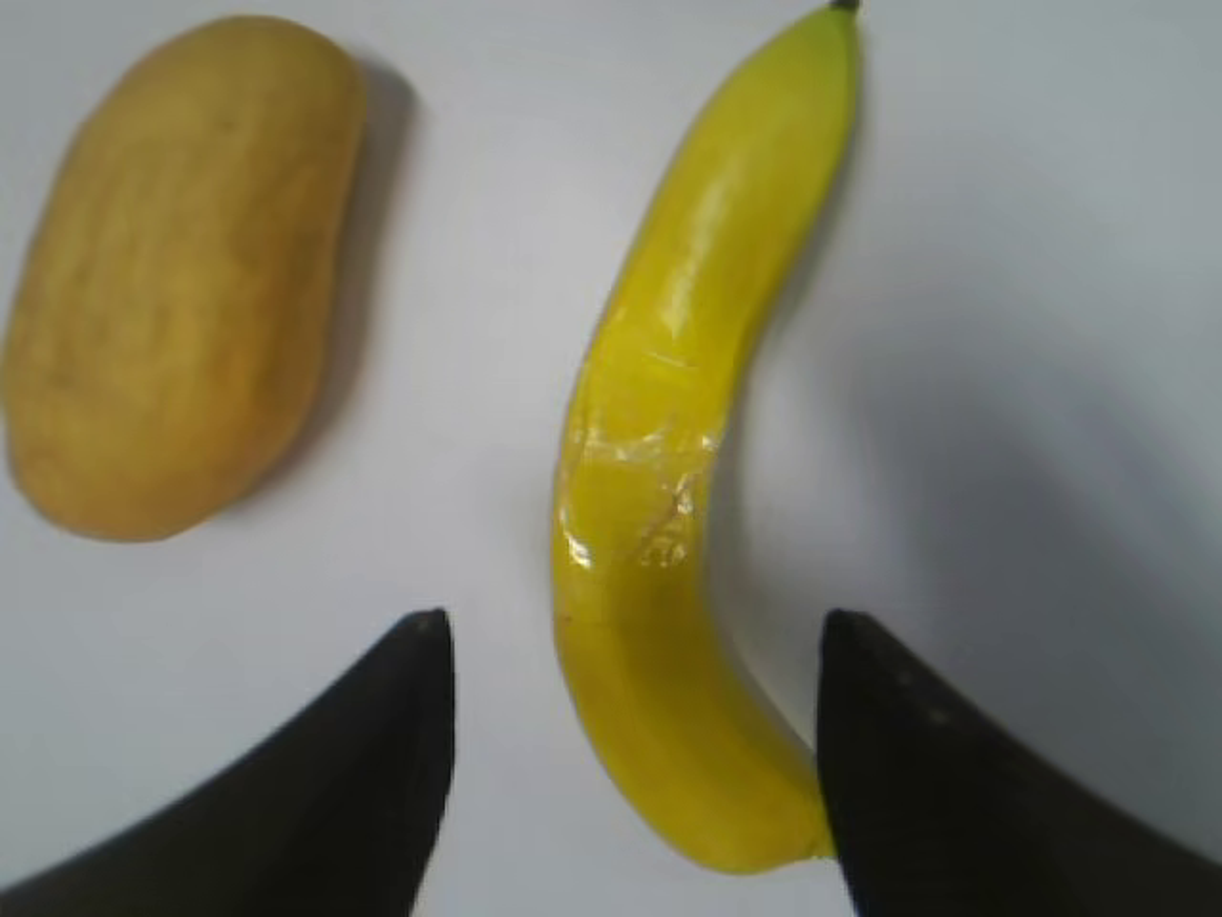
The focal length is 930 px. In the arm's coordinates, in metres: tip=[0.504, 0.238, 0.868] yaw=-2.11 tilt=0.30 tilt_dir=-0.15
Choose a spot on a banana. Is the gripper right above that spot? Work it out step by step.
Banana: at (697, 755)
Spot straight below the gripper: (668, 567)
Gap right in the image ≈ 0.007 m
Gap up in the image ≈ -0.037 m
Image right, in the arm's axes = (cos(yaw), sin(yaw)) = (cos(-2.11), sin(-2.11)) = (-0.513, -0.858)
Image up, in the arm's axes = (-sin(yaw), cos(yaw)) = (0.858, -0.513)
Move = gap right · image right + gap up · image up = 0.007 · (-0.513, -0.858) + (-0.037) · (0.858, -0.513) = (-0.035, 0.013) m
Goal = tip + move = (0.504, 0.238) + (-0.035, 0.013) = (0.469, 0.251) m
Length of the move = √((-0.035)² + 0.013²) = 0.037 m
Lined up (within 0.02 m)? 0.037 ≥ 0.02, so no
